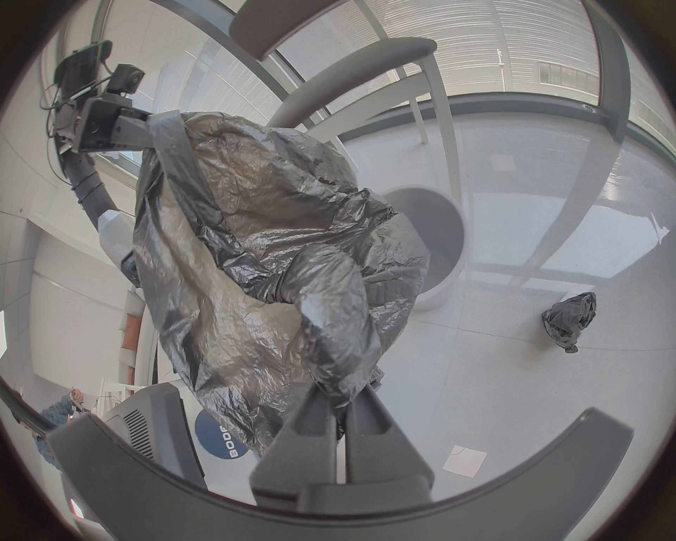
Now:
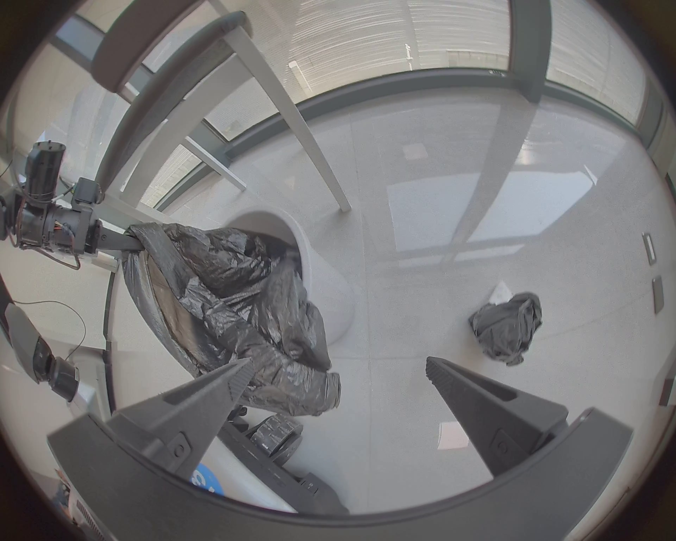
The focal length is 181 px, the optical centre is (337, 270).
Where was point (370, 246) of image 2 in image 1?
[474, 239]
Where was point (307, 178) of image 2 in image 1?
[421, 172]
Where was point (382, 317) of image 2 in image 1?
[475, 297]
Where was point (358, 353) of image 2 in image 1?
[449, 323]
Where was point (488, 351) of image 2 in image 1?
[555, 334]
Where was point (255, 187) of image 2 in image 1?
[367, 171]
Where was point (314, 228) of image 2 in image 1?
hidden
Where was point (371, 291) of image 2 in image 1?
[470, 275]
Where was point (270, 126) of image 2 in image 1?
[383, 119]
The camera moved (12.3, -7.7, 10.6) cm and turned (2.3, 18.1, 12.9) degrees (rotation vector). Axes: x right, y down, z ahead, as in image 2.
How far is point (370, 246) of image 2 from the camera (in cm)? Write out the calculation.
Match in image 1: (474, 239)
Lens distortion: too large to triangulate
Depth by eye ≈ 41.2 cm
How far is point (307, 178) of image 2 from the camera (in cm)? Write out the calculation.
Match in image 1: (421, 172)
Lens distortion: too large to triangulate
Depth by eye ≈ 54.4 cm
